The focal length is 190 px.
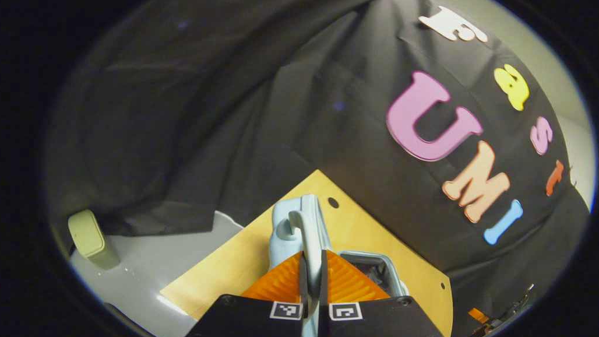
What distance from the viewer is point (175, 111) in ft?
1.385

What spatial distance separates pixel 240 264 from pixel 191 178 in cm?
57.7

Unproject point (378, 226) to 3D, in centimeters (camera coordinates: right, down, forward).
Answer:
(33.5, 28.3, 71.2)

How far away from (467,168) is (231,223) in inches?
50.28

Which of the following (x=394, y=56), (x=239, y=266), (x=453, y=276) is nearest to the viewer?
(x=239, y=266)

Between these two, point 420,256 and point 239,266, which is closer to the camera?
point 239,266

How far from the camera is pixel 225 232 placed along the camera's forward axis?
100.0 centimetres

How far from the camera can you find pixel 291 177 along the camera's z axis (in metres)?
0.859

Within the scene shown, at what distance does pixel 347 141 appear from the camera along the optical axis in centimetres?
69.0

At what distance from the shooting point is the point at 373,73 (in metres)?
0.554

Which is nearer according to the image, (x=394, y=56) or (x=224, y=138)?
(x=394, y=56)

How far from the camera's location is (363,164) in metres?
0.691

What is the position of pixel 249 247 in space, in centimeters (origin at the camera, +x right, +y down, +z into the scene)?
(-10.5, 17.9, 33.8)

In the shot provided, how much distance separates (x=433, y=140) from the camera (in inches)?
20.98

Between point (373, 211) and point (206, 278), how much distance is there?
27.31 inches

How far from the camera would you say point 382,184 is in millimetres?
680

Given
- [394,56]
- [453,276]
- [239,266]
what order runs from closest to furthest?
[239,266] → [394,56] → [453,276]

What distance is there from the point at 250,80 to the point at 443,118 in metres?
0.695

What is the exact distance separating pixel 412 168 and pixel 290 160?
51.3 cm

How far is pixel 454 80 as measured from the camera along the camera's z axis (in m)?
0.415

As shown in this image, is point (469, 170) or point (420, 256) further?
point (420, 256)

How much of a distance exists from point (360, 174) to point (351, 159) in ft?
0.259

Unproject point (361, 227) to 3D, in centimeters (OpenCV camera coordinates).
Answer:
(23.3, 25.4, 64.9)
